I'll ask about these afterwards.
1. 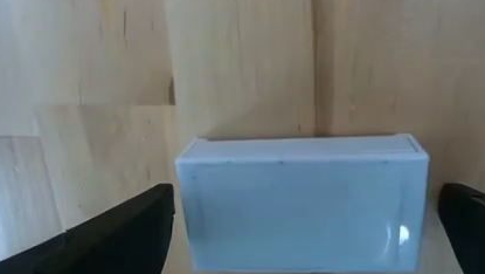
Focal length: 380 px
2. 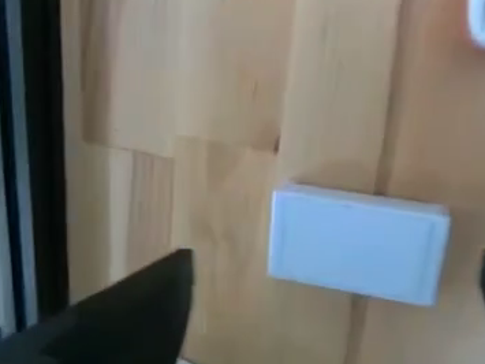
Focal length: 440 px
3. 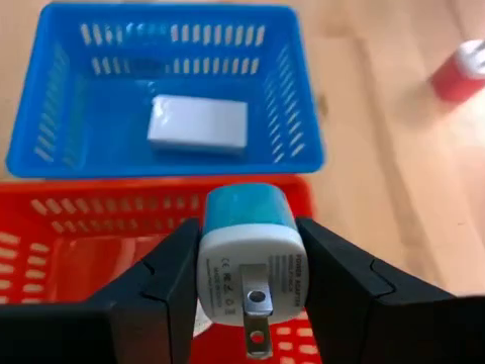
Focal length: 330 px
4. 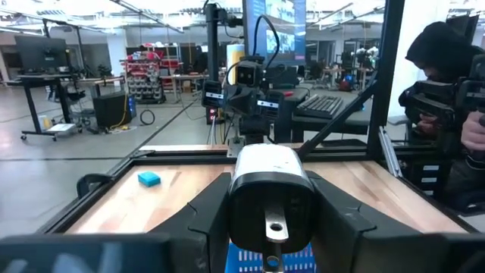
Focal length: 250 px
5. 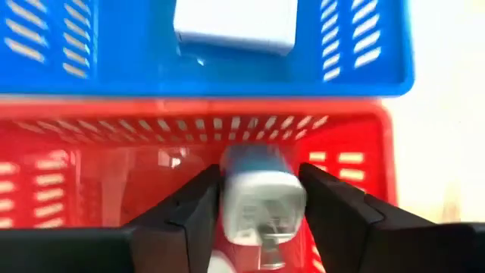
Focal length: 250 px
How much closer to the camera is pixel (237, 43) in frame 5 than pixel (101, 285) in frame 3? 4.8 centimeters
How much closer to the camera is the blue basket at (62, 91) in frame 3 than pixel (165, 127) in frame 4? 376.3 centimeters
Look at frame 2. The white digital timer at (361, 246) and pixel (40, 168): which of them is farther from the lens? Pixel (40, 168)
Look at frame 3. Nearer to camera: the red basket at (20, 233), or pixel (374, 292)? Pixel (374, 292)
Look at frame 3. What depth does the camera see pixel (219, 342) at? 17.9 centimeters
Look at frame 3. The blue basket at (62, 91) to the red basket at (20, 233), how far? 8.7 centimeters
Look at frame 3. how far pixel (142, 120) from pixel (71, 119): 4.7 centimeters
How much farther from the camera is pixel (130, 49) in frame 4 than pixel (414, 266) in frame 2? 457.7 centimeters
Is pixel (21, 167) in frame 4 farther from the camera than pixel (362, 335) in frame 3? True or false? True
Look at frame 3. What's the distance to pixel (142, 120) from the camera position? 22.6 centimeters
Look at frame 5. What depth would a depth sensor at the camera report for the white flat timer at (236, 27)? 12.7 centimeters
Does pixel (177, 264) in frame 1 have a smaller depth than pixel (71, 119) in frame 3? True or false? True
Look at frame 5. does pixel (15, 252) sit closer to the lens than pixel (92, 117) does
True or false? True
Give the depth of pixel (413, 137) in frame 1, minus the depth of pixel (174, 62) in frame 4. -475.4 centimeters
